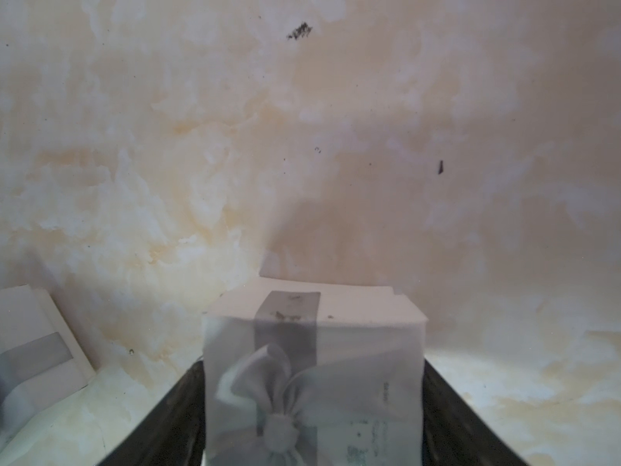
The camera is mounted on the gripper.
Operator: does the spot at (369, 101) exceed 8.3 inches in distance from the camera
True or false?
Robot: false
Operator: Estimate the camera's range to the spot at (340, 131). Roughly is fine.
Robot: 13 centimetres
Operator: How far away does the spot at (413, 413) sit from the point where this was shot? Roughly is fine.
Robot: 8 centimetres
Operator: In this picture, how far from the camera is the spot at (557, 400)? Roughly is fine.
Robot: 12 centimetres
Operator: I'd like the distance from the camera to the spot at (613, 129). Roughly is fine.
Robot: 11 centimetres
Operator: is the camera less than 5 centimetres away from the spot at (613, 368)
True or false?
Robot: false
